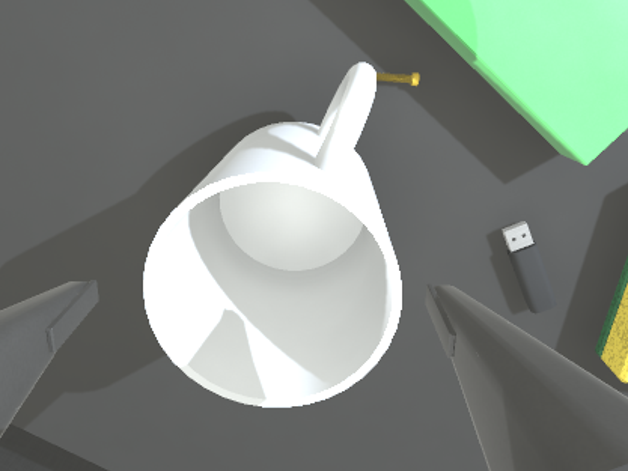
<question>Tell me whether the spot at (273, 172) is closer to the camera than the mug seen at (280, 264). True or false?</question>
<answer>True</answer>
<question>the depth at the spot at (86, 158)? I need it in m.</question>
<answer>0.261 metres</answer>
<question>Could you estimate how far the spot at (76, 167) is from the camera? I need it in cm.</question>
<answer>26.3 centimetres</answer>
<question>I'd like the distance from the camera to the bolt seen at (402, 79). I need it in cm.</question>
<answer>23.9 centimetres</answer>
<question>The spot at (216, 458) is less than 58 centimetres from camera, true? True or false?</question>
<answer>True</answer>
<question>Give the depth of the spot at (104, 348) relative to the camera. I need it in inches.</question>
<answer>11.8 inches</answer>
